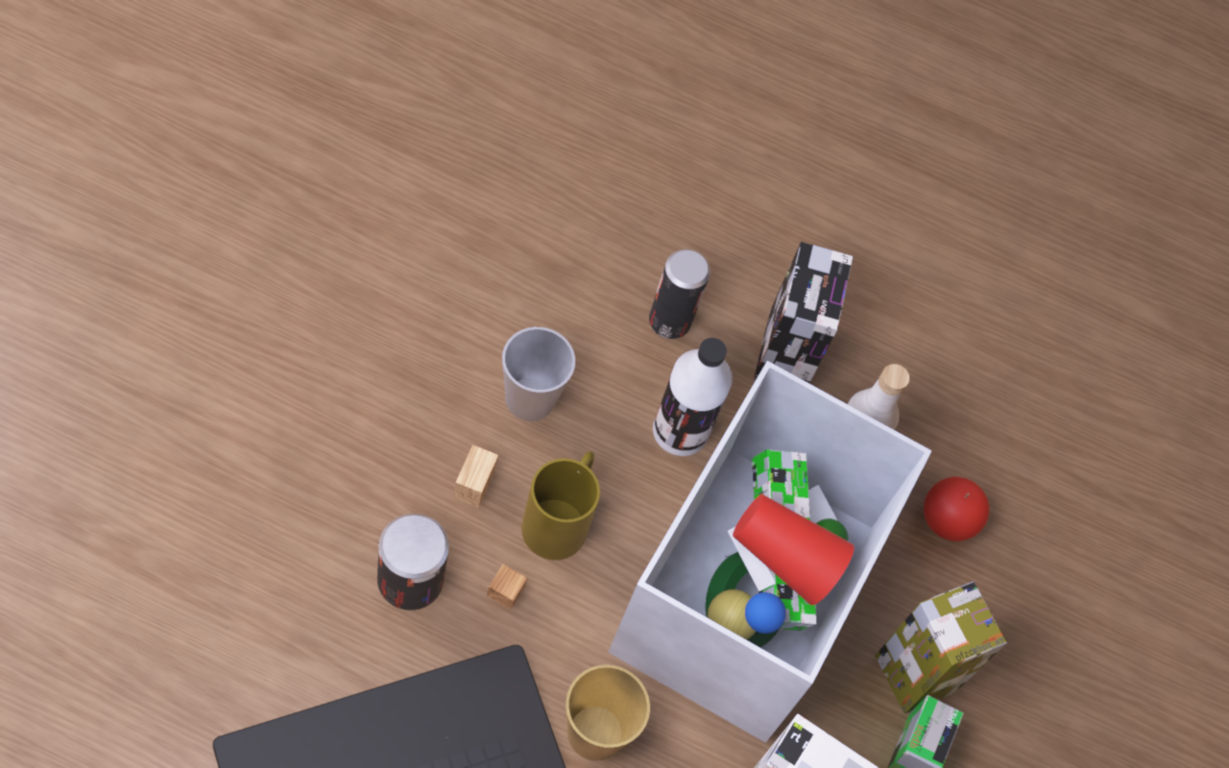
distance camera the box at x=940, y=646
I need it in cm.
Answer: Approx. 188 centimetres.
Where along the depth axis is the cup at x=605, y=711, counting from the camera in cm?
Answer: Approx. 198 centimetres.
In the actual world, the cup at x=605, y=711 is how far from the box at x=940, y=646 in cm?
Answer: Approx. 37 centimetres.
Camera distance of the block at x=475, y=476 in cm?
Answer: Approx. 204 centimetres.
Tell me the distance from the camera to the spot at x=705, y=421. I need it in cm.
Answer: Approx. 205 centimetres.
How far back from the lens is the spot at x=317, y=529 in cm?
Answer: Approx. 203 centimetres.
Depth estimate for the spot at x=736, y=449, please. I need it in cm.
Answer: Approx. 213 centimetres.
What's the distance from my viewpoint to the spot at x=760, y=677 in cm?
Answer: Approx. 185 centimetres.
